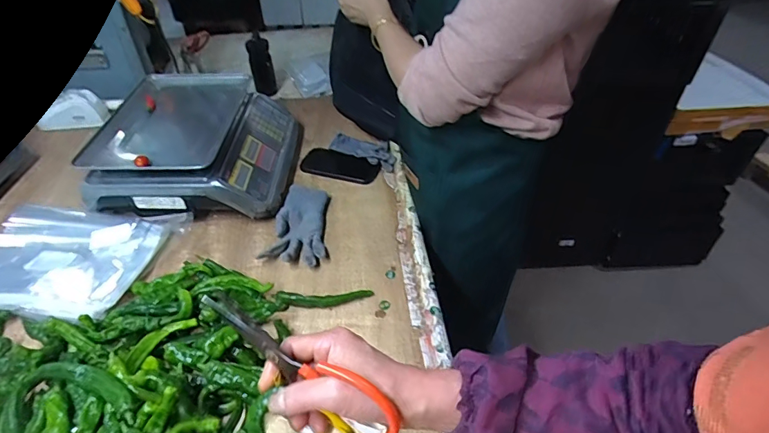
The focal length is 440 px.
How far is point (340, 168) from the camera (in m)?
0.921
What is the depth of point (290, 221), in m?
0.769
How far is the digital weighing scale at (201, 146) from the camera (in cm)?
88.9
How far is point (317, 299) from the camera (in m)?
0.660
